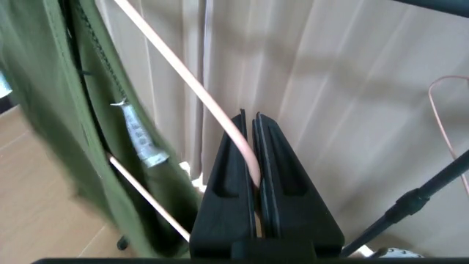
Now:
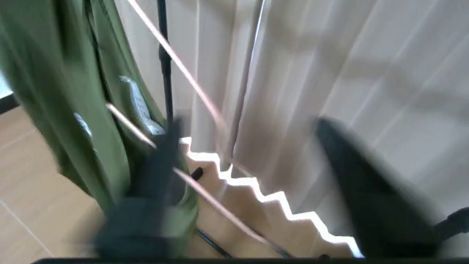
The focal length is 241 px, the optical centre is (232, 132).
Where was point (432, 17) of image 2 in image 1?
[365, 12]
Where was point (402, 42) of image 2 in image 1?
[342, 36]
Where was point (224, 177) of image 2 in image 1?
[197, 185]
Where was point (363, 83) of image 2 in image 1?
[314, 78]
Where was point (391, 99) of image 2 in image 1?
[341, 92]
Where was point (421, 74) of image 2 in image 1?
[364, 66]
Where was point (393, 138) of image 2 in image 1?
[349, 129]
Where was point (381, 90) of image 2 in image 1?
[331, 84]
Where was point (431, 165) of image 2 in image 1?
[386, 150]
